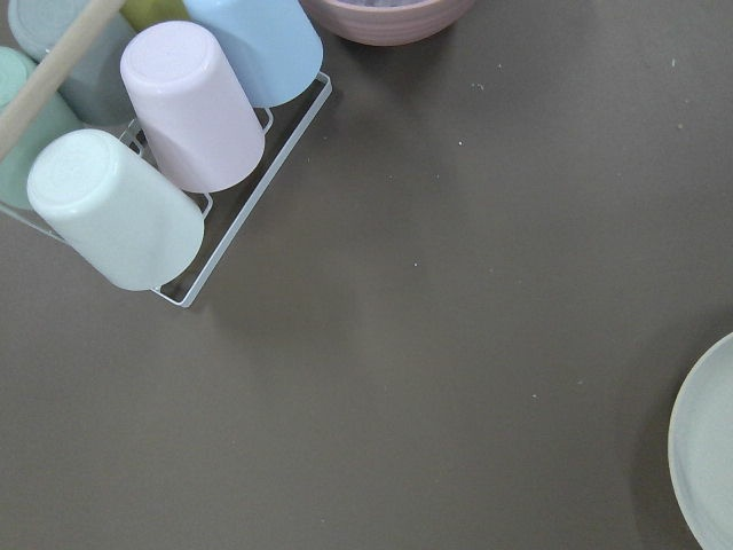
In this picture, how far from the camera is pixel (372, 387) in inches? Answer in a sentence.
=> The camera is 16.0 inches from pixel (372, 387).
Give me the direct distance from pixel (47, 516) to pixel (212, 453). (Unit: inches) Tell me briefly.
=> approx 5.2 inches
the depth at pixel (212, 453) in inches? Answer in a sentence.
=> It's about 15.8 inches away.
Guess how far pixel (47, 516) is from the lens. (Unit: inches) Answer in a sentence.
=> It's about 15.7 inches away.
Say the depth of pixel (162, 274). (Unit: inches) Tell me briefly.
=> Depth: 13.3 inches.
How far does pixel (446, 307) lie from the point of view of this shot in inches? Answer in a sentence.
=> The depth is 16.4 inches.
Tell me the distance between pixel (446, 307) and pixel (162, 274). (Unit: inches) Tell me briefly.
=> Best guess: 8.2 inches.
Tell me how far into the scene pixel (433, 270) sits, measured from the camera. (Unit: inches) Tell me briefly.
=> Estimated at 16.6 inches.
